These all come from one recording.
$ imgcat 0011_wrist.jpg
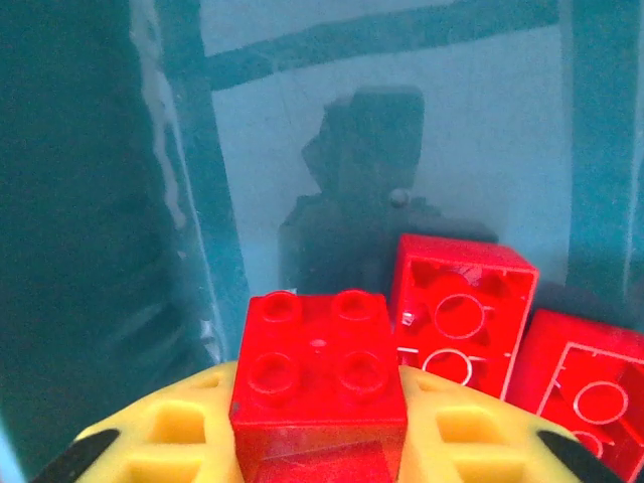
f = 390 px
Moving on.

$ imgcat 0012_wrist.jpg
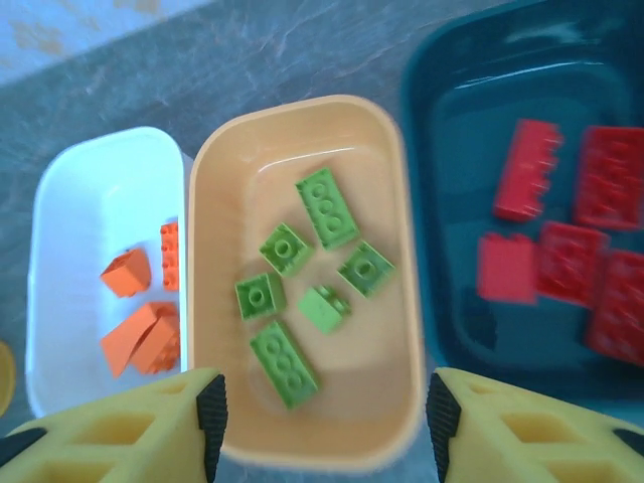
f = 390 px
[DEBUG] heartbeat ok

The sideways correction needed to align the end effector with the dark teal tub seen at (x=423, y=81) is 68 mm right.
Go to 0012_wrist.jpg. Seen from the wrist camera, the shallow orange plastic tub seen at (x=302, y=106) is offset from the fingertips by 18 mm left.
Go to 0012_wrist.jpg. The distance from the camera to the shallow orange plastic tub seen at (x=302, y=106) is 282 mm.
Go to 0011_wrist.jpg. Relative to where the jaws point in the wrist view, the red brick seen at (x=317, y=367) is 17 mm up.
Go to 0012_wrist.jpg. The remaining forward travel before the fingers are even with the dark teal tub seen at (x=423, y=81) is 230 mm.
